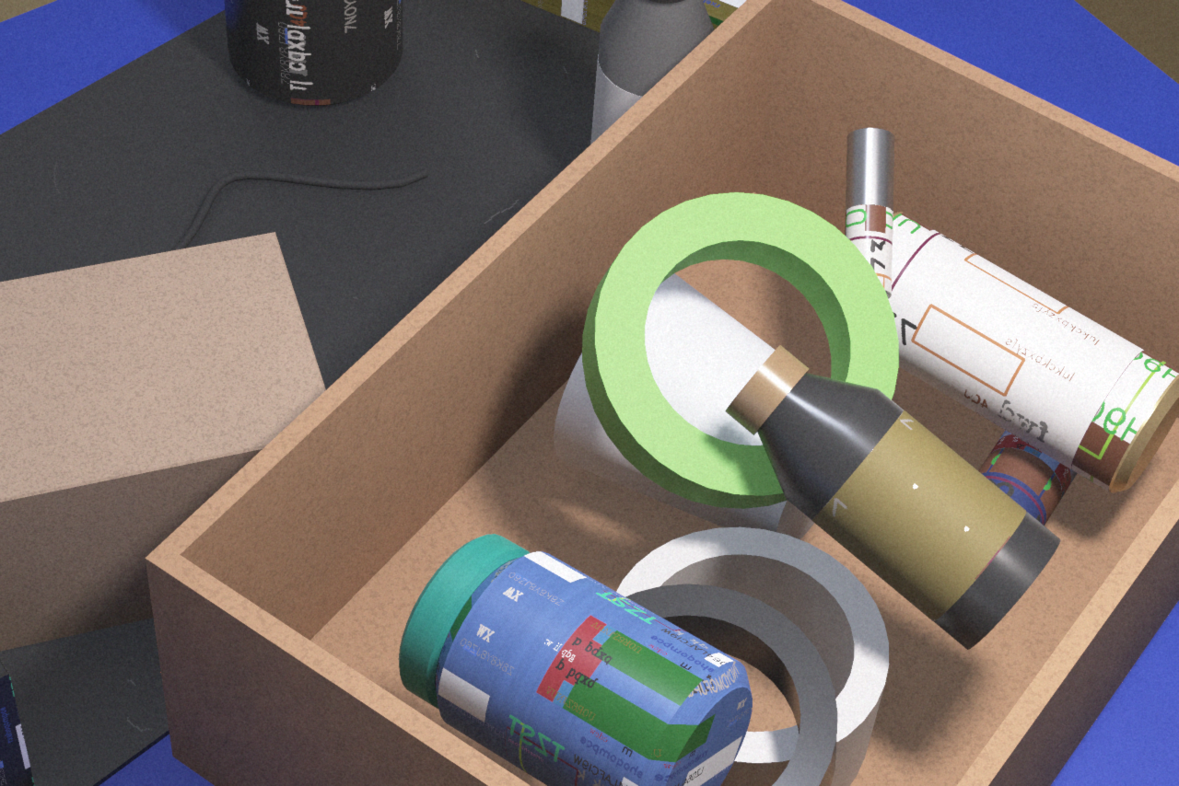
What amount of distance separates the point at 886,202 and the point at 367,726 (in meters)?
0.30

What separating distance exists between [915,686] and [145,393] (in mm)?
304

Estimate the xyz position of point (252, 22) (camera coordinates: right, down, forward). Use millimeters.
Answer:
(-148, -163, 1055)

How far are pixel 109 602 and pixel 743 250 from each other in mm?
267

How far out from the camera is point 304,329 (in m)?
0.88

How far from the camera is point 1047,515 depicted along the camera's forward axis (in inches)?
36.67

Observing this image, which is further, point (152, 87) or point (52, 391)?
point (152, 87)

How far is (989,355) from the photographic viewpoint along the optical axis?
35.69 inches

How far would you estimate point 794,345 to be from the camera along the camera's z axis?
1008 mm

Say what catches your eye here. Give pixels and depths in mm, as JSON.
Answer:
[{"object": "can", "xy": [1027, 360], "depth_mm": 902}]

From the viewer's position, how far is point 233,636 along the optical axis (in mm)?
770

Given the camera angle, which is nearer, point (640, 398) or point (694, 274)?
point (640, 398)

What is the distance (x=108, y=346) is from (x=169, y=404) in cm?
3.6

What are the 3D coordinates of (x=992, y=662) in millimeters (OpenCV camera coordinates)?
(152, 102, 909)

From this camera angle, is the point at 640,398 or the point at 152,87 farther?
the point at 152,87

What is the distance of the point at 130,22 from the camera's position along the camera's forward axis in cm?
112.4

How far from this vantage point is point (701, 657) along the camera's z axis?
0.74 meters

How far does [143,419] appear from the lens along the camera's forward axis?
85.3 cm
